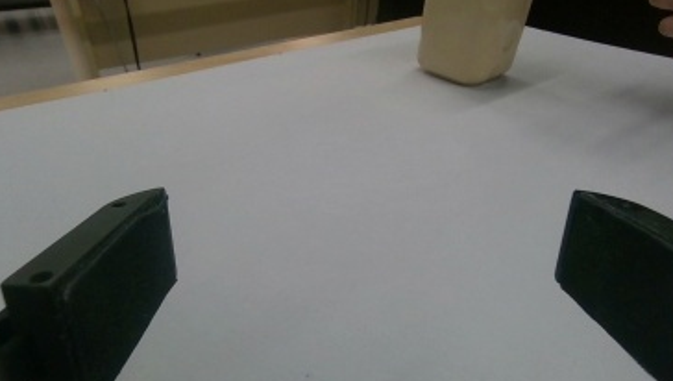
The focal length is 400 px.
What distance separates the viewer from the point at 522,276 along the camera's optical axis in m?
0.21

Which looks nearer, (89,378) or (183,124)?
(89,378)

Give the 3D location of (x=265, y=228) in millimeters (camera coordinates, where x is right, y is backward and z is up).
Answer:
(-41, -228, -22)

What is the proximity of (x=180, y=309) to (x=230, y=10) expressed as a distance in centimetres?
165.4

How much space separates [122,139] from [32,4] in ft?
10.96

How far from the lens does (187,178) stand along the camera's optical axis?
0.26 m

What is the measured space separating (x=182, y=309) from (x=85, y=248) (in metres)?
0.12

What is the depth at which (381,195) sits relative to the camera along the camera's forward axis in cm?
26.1

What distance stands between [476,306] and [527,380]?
38 mm

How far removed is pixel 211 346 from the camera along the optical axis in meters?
0.17

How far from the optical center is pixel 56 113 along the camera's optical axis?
32.9cm

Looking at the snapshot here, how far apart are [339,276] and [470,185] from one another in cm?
12.4

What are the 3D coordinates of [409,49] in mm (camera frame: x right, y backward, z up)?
(92, -518, 180)

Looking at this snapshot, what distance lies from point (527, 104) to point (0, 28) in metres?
3.82

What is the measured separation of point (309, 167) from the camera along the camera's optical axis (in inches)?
11.17

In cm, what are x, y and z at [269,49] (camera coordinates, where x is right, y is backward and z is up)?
(-9.4, -55.8, 19.6)

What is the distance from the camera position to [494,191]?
10.65 inches

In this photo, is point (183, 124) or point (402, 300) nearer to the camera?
point (402, 300)

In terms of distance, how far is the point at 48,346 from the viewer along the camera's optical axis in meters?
0.06

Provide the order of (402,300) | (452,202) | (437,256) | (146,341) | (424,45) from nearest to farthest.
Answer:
(146,341) < (402,300) < (437,256) < (452,202) < (424,45)

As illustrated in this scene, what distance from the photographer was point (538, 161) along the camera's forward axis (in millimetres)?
304

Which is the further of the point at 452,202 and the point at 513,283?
the point at 452,202

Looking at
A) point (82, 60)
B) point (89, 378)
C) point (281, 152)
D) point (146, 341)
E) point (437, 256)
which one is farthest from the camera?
point (82, 60)
